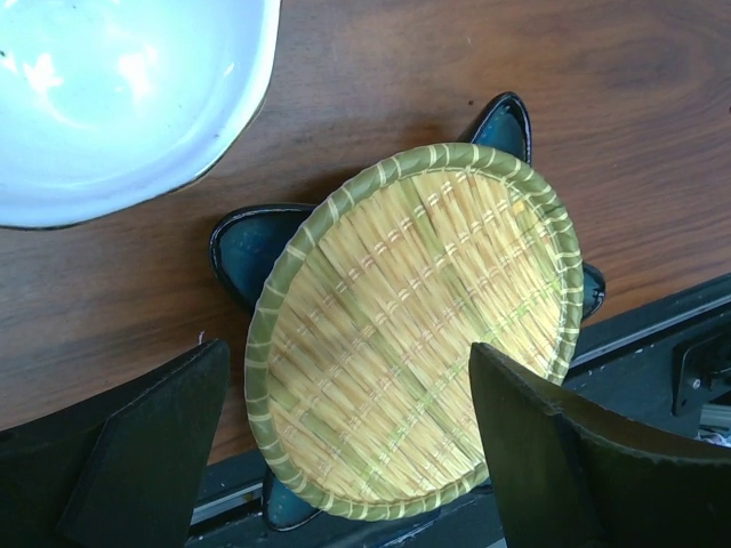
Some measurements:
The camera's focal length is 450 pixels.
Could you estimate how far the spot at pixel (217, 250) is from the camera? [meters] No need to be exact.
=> 0.16 meters.
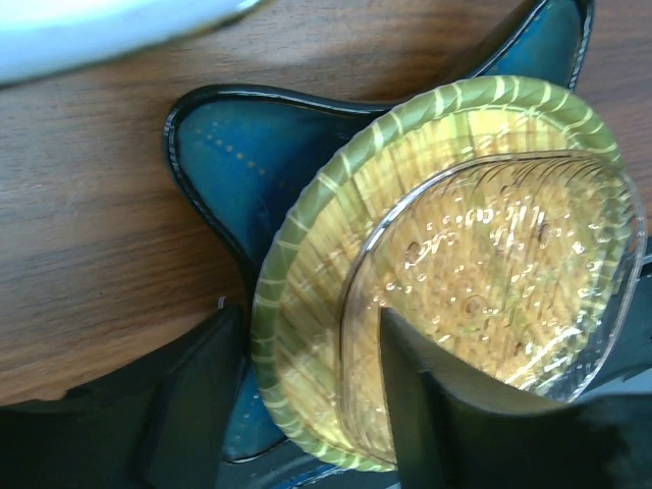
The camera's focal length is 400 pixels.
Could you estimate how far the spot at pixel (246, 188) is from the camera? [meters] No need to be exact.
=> 0.12 meters.
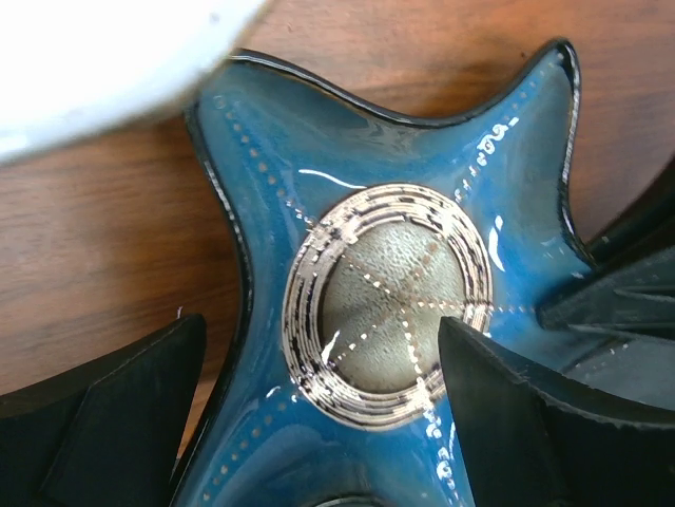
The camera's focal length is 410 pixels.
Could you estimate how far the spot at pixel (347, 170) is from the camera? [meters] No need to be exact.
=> 0.15 meters.
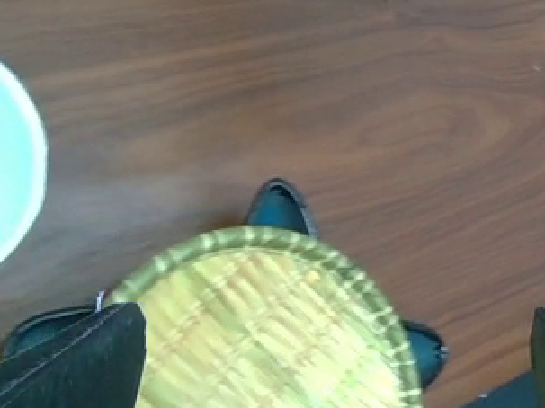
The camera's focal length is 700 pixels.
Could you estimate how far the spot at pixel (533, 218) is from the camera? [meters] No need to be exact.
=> 0.48 meters.
